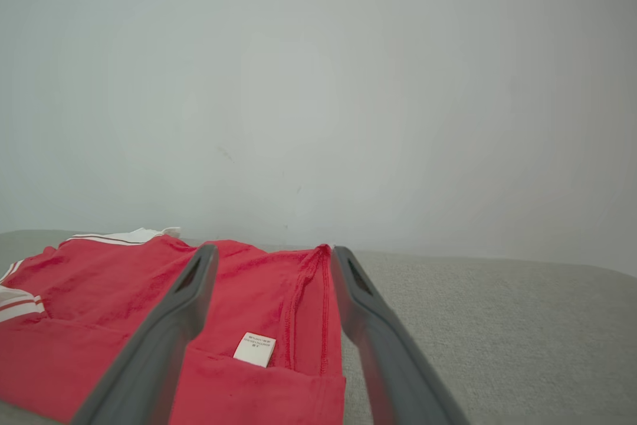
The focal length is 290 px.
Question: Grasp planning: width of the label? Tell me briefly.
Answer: Probably around 2.7cm.

